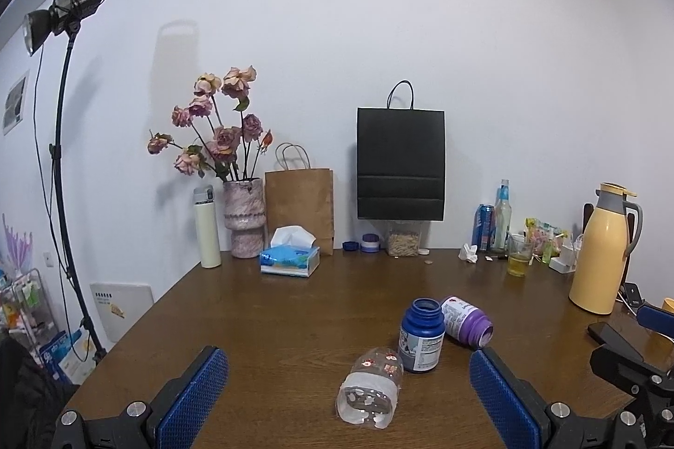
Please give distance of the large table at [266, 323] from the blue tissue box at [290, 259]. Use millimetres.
It's about 228 millimetres.
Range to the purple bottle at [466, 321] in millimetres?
Approximately 419 millimetres.
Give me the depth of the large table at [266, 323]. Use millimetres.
505 millimetres.
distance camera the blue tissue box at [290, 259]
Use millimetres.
I'd estimate 698 millimetres.
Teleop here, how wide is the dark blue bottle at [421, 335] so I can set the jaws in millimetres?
Approximately 60 millimetres.
